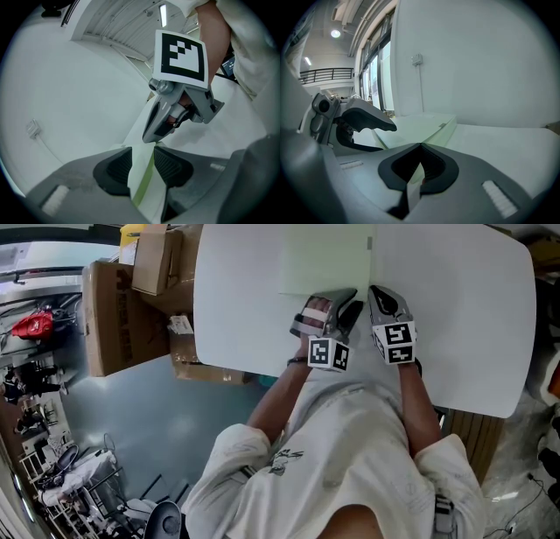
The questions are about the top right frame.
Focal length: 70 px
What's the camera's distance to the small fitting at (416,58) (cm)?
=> Roughly 44.9 centimetres from the viewpoint.
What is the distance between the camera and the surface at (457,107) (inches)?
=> Approximately 15.7 inches.
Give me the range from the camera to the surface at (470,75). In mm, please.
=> It's 316 millimetres away.
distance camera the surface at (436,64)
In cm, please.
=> Estimated at 41.5 centimetres.
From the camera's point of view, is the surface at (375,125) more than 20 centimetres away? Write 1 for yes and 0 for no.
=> 0
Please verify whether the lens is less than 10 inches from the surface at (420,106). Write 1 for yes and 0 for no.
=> 0
